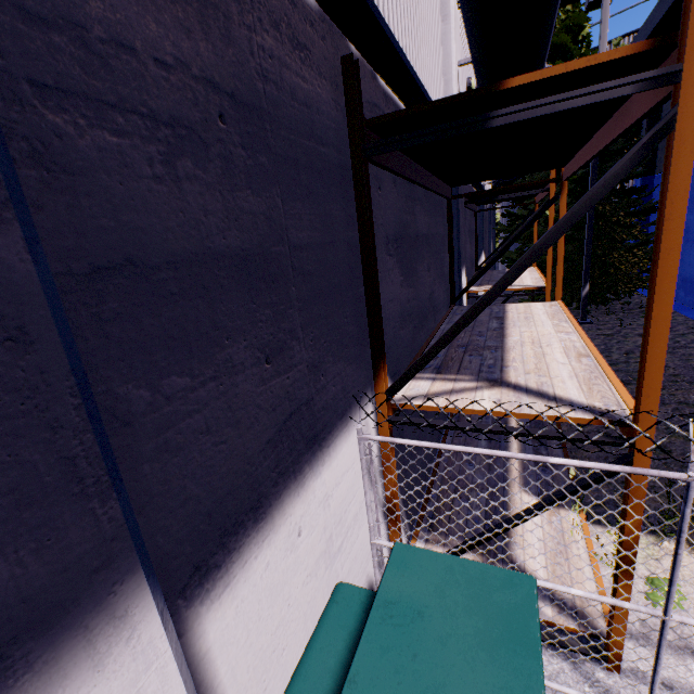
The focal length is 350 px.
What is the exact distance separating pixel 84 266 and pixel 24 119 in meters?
0.35

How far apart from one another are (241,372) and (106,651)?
941 mm

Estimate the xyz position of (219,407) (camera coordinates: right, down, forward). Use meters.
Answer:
(-0.52, 0.25, 1.42)

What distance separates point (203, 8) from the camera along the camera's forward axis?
4.34 ft

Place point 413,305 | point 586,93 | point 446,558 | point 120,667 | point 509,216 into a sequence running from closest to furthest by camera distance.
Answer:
point 120,667, point 586,93, point 446,558, point 413,305, point 509,216

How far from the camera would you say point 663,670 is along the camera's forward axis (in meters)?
2.83

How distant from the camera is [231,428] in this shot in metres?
1.48

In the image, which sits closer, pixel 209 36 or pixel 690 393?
pixel 209 36

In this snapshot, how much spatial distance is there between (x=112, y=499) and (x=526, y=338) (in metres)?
4.52

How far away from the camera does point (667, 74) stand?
5.79ft

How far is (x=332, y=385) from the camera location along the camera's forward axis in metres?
2.34

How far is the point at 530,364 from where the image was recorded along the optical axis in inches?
139

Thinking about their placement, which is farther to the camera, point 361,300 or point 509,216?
point 509,216

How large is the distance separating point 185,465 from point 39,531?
58 centimetres

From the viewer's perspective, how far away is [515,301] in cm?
1730

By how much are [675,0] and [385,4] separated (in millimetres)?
15497

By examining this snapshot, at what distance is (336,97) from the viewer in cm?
236

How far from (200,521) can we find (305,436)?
779 millimetres

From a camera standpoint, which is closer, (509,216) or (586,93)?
(586,93)

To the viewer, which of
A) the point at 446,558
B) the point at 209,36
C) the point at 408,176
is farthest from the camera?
the point at 408,176

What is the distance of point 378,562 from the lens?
324 cm

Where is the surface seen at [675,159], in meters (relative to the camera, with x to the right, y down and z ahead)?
(1.72, -0.98, 1.82)

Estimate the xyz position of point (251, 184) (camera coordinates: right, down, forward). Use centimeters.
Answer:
(-44, -74, 158)
